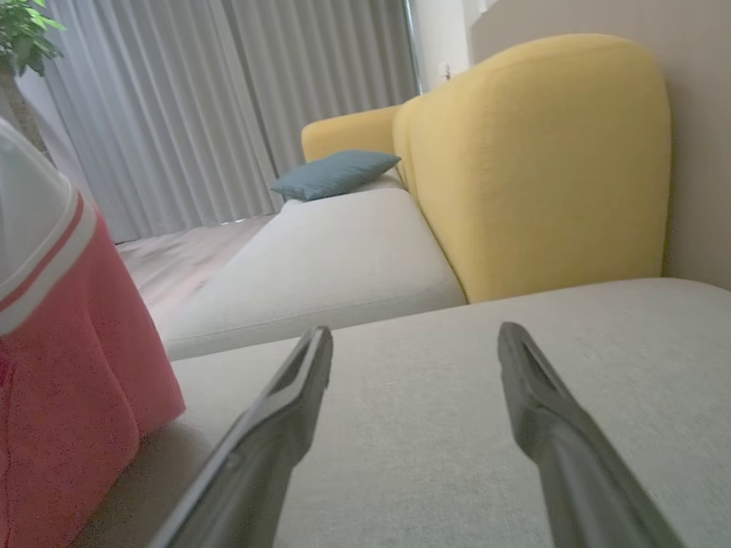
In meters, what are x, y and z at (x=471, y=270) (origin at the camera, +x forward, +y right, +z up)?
(0.696, 0.183, 0.007)

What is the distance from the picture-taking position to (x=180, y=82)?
12.007 feet

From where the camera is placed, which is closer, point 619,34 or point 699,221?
point 699,221

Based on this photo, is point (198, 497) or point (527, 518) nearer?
point (198, 497)

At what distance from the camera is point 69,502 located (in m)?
0.276

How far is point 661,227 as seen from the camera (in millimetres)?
601

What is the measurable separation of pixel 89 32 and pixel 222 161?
135.3 cm

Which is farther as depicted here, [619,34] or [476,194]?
[619,34]

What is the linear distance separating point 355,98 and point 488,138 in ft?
11.114

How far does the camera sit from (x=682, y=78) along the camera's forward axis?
546 millimetres

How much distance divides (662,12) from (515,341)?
2.394 feet

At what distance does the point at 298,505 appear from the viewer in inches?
10.90

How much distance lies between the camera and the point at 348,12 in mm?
3473

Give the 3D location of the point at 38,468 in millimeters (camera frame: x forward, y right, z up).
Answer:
(259, -201, -120)

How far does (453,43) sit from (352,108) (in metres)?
1.791

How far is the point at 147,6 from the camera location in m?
3.484

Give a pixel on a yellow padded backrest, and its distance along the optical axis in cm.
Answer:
[542,163], 56.6 cm

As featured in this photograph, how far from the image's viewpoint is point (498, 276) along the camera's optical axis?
0.642 meters
